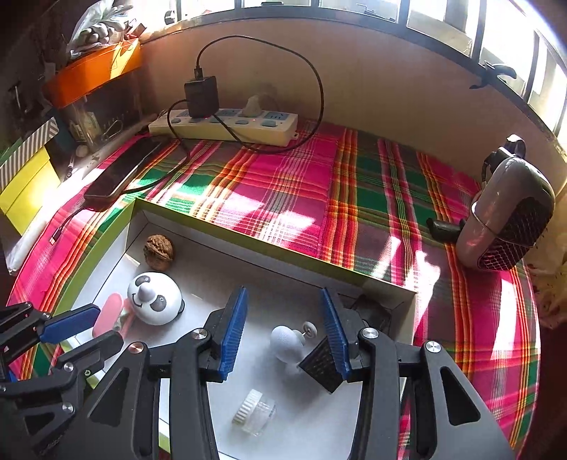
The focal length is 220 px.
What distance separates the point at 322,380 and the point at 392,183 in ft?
0.809

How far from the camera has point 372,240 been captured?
0.629ft

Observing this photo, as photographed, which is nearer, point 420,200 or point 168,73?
point 420,200

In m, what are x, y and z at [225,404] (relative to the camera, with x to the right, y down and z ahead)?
(-0.037, 0.108, 0.106)

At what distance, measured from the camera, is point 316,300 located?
0.500ft

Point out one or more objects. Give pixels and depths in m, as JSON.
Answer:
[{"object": "plaid cloth", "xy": [291, 184], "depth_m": 0.235}, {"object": "power strip", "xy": [229, 121], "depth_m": 0.286}, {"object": "white lid", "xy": [247, 406], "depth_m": 0.088}]

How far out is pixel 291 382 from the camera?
0.388 feet

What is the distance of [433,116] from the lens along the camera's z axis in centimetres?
26.6

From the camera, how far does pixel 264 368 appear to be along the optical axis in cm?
12.3

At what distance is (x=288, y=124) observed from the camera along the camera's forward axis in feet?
0.920

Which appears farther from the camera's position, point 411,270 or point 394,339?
point 411,270

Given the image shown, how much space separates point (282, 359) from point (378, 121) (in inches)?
15.12

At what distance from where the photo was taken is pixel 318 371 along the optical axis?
0.105 m

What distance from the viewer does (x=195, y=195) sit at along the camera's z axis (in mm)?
216

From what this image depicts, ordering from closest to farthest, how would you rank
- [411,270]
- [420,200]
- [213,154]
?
[411,270]
[420,200]
[213,154]

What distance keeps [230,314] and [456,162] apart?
18.00 inches

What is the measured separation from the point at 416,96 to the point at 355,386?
402 mm

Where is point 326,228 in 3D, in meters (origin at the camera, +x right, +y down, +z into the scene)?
(0.040, -0.008, 0.198)
